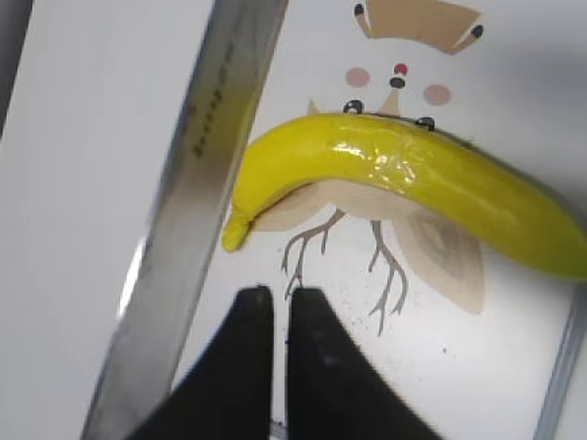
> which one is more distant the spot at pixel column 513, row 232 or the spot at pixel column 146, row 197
The spot at pixel column 146, row 197.
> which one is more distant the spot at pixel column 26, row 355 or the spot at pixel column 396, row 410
The spot at pixel column 26, row 355.
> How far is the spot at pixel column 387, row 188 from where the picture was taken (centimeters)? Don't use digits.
Thirty-two centimetres.
